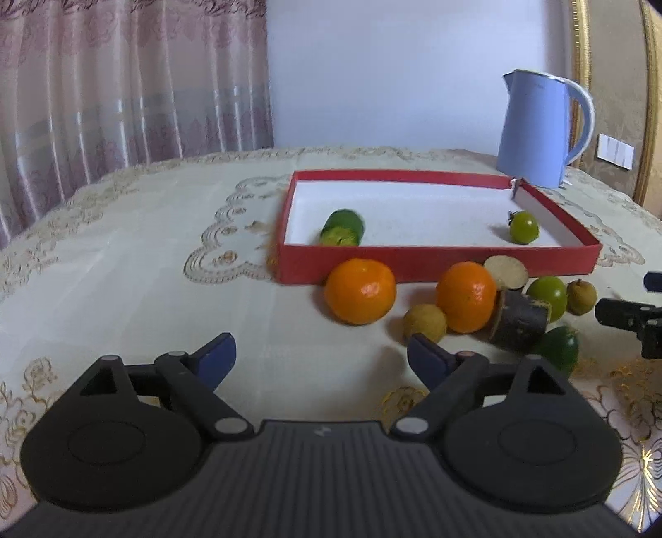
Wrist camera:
Query: Across, is the orange near (359, 291) bigger than 0.08 m?
A: Yes
B: No
Result: B
Query: How far does the sheer pink curtain near (124, 91) sit from the cream embroidered tablecloth near (124, 265)?
A: 7.85 m
B: 0.75 m
C: 1.63 m
D: 3.58 m
Result: B
Query: Of the orange near (359, 291) and the cream embroidered tablecloth near (124, 265), which is a longer way from the camera?
A: the orange
B: the cream embroidered tablecloth
Result: B
Query: Estimate the distance from the camera to the sheer pink curtain near (124, 91).
A: 0.66 m
B: 1.40 m
Result: A
